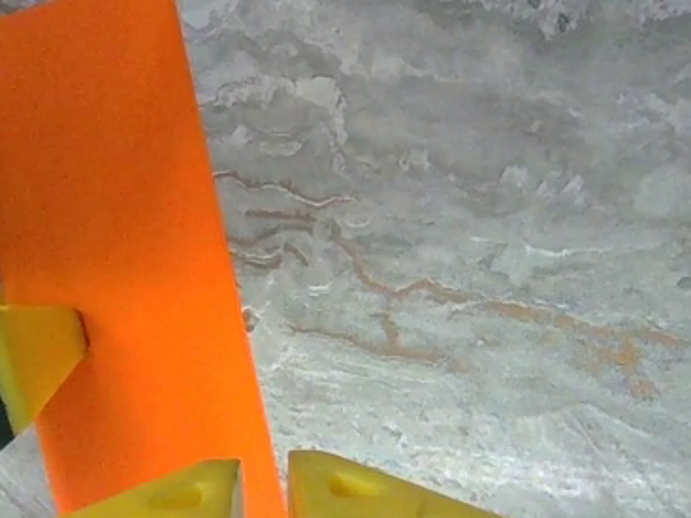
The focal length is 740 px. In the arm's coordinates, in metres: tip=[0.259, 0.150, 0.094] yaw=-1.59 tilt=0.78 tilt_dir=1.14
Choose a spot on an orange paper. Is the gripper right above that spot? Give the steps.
Orange paper: pixel (74, 87)
Going straight down, the gripper lands at: (523, 332)
Gap right in the picture ≈ -0.137 m
Gap up in the picture ≈ 0.053 m
Picture right, in the arm's axes = (cos(yaw), sin(yaw)) = (cos(-1.59), sin(-1.59)) = (-0.019, -1.000)
Picture up, in the arm's axes = (-sin(yaw), cos(yaw)) = (1.000, -0.019)
Move = gap right × picture right + gap up × picture up = -0.137 × (-0.019, -1.000) + 0.053 × (1.000, -0.019) = (0.056, 0.136) m
Target = tip + move = (0.259, 0.150) + (0.056, 0.136) = (0.315, 0.286) m
Distance to move = √(0.056² + 0.136²) = 0.147 m
Lined up (within 0.02 m)? 0.147 ≥ 0.02, so no
